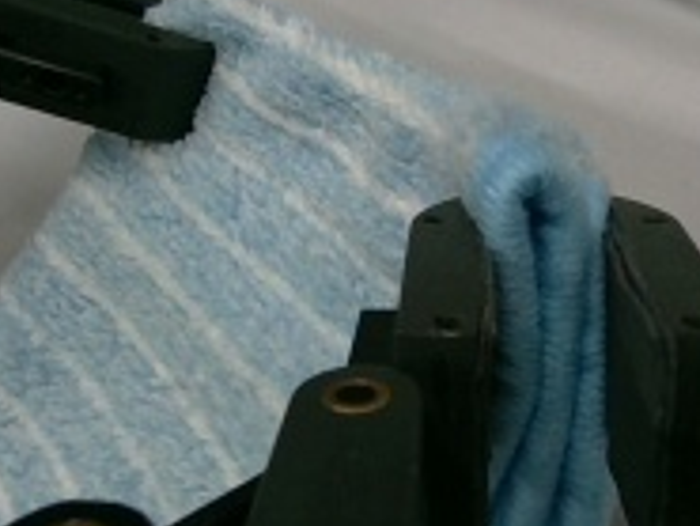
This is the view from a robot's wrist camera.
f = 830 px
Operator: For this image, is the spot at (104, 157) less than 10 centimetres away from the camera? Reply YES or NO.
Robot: NO.
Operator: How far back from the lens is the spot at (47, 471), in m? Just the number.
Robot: 0.169
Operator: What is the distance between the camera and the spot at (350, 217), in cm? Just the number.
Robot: 14.0
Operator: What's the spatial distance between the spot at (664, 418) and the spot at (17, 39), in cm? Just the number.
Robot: 13.8
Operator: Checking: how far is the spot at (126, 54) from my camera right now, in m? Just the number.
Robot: 0.161
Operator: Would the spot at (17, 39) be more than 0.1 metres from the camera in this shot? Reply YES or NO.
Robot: YES.
